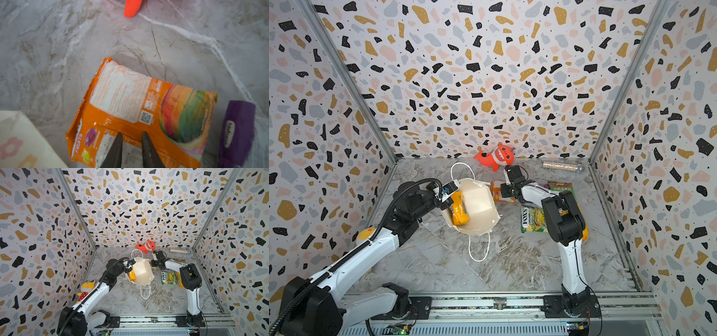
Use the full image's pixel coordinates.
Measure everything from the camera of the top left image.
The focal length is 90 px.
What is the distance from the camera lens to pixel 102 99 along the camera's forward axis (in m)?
0.105

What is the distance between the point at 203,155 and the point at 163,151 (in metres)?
0.061

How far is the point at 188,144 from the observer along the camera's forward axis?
0.084 meters

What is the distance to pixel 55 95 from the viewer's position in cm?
16.1

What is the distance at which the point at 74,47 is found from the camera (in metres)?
0.175

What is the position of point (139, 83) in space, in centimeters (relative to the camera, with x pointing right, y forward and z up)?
(0.8, 10.3, 0.0)

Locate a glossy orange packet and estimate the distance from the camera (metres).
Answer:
(138, 108), 0.094 metres

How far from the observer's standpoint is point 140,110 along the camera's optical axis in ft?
0.306

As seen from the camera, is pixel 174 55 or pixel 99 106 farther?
pixel 174 55

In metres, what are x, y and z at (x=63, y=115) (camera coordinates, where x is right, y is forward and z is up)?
(-0.111, 0.151, -0.049)

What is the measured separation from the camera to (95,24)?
0.177 metres

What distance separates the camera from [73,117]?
0.147 m

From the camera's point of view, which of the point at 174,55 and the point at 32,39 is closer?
the point at 174,55

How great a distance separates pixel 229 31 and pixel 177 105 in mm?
136

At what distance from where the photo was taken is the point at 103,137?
0.098 m

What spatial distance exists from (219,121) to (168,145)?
0.253 ft

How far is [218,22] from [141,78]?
143 mm

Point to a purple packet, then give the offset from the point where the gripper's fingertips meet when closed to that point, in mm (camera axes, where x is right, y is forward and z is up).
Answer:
[235, 131], offset (94, -10, 10)

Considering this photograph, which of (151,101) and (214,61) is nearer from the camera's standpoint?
(151,101)
